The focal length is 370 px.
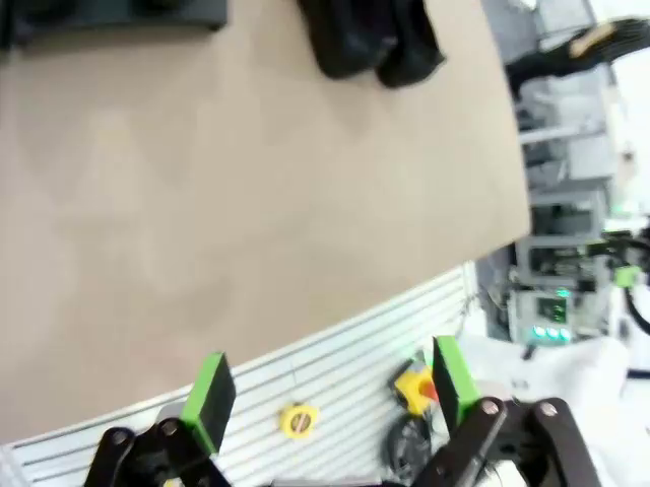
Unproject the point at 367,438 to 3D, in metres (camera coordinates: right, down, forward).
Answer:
(0.083, 0.380, 0.673)

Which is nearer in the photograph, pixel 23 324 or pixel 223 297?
pixel 23 324

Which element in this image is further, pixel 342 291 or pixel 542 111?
pixel 542 111

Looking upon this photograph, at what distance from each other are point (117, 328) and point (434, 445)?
743 millimetres

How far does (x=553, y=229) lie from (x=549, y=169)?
2.658ft

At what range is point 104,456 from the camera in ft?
0.268

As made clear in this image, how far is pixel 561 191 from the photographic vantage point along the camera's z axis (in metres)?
2.057

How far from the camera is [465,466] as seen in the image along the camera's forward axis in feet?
0.232

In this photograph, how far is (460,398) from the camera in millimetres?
97

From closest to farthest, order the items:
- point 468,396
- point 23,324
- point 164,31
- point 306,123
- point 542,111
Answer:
point 468,396
point 23,324
point 164,31
point 306,123
point 542,111

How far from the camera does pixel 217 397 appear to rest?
11.8 cm

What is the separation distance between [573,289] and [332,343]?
2.159m

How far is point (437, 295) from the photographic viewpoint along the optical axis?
78.1cm

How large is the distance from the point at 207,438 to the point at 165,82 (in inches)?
13.88

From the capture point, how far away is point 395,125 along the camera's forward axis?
0.517m

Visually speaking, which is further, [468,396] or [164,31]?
[164,31]

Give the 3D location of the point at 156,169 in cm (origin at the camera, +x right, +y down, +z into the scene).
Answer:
(-16.6, -7.8, 33.3)

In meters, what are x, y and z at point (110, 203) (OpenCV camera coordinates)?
(-0.204, -0.043, 0.308)

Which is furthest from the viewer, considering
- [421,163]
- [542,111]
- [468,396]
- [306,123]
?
[542,111]

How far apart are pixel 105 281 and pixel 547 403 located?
34.9cm

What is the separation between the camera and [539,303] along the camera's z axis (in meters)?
2.368

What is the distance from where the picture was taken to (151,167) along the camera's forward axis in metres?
0.330

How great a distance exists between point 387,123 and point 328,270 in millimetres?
232
